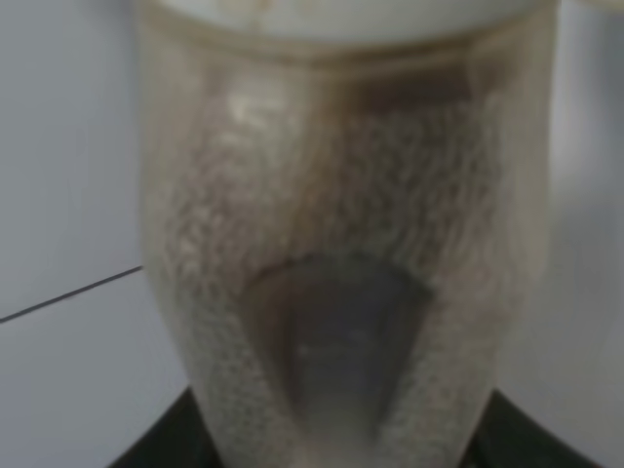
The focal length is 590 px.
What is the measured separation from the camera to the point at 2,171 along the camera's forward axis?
1.229 feet

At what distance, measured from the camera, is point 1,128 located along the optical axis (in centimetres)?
37.8

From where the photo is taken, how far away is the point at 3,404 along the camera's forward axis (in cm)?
35.4
